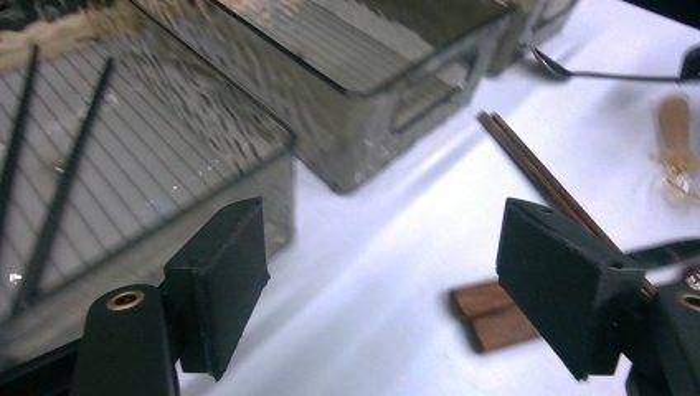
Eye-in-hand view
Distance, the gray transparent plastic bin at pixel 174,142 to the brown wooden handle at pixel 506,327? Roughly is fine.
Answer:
About 222 mm.
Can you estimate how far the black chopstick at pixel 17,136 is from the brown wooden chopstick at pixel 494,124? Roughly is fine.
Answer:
About 319 mm.
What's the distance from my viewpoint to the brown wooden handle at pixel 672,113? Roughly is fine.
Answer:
About 292 mm.
